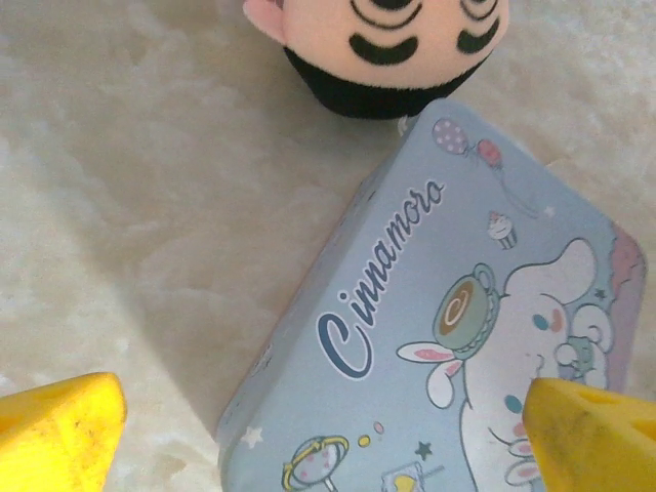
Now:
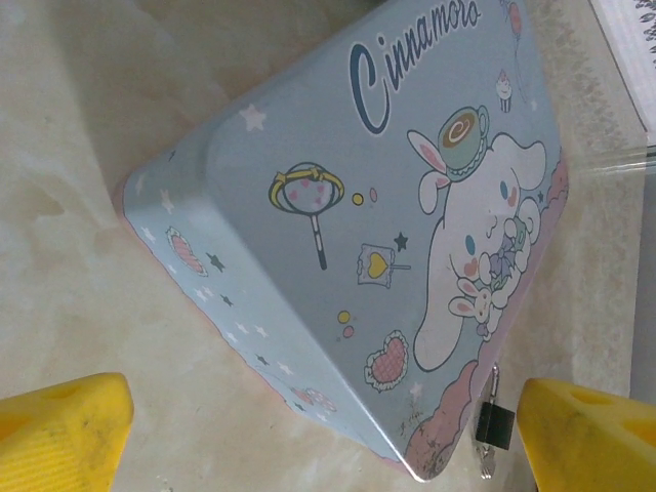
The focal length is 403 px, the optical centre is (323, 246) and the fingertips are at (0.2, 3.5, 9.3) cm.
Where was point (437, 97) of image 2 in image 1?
[419, 298]
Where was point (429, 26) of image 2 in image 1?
[389, 243]
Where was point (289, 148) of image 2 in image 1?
[288, 439]
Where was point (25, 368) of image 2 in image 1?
out of view
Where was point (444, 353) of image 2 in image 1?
out of view
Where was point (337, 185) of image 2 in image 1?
[339, 442]
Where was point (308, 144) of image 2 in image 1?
[302, 426]
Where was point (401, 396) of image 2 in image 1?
out of view
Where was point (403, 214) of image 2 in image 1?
[417, 424]
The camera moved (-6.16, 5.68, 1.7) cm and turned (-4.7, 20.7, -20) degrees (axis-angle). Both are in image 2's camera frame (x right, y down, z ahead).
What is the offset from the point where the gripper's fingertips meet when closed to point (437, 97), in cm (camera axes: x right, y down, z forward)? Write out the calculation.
Same point in image 1: (419, 298)
Lens distortion: small
With the camera's turn undone = (419, 298) rotated by (4.7, -20.7, 20) degrees = (257, 268)
Parallax in x = 257 − 437 = -180 px
Pixels from centre = 257 − 323 = -66 px
Depth = (focal length × move right − pixels from centre × move ahead) ÷ parallax = (403 × (-6.16) − (-66) × 1.7) ÷ (-180) = (-2482.48 − (-112.2)) ÷ (-180) = -2370.28 ÷ (-180) = 13.2 cm
Right of the camera = (x − centre x) × depth ÷ focal length = (437 − 323) × 13.2 ÷ 403 = 3.7 cm
Down from the camera = (y − centre y) × depth ÷ focal length = (97 − 246) × 13.2 ÷ 403 = -4.9 cm
Offset = (right, down, depth) − fingertips = (3.7, -4.9, 13.2) − (0.2, 3.5, 9.3) = (3.5, -8.4, 3.9) cm
Would the fingertips close on that exact spot? no
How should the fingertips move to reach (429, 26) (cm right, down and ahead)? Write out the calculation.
Same point in image 1: (389, 243)
Lens distortion: small
With the camera's turn undone = (389, 243) rotated by (4.7, -20.7, 20) degrees = (248, 207)
Parallax in x = 248 − 429 = -181 px
Pixels from centre = 248 − 323 = -75 px
Depth = (focal length × move right − pixels from centre × move ahead) ÷ parallax = (403 × (-6.16) − (-75) × 1.7) ÷ (-181) = (-2482.48 − (-127.5)) ÷ (-181) = -2354.98 ÷ (-181) = 13.0 cm
Right of the camera = (x − centre x) × depth ÷ focal length = (429 − 323) × 13.0 ÷ 403 = 3.4 cm
Down from the camera = (y − centre y) × depth ÷ focal length = (26 − 246) × 13.0 ÷ 403 = -7.1 cm
Offset = (right, down, depth) − fingertips = (3.4, -7.1, 13.0) − (0.2, 3.5, 9.3) = (3.2, -10.6, 3.7) cm
Would the fingertips close on that exact spot? no
